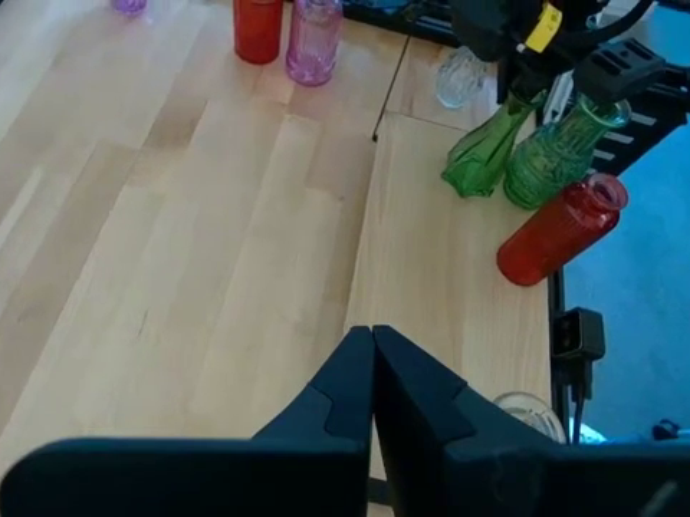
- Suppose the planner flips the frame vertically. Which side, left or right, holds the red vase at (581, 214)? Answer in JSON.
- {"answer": "right"}
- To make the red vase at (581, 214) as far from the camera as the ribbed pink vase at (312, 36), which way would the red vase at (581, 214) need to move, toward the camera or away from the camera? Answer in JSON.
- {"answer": "away from the camera"}
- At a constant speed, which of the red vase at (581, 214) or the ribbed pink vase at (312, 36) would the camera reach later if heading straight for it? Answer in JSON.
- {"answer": "the ribbed pink vase"}
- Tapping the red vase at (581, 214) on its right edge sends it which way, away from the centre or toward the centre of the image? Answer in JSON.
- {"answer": "toward the centre"}
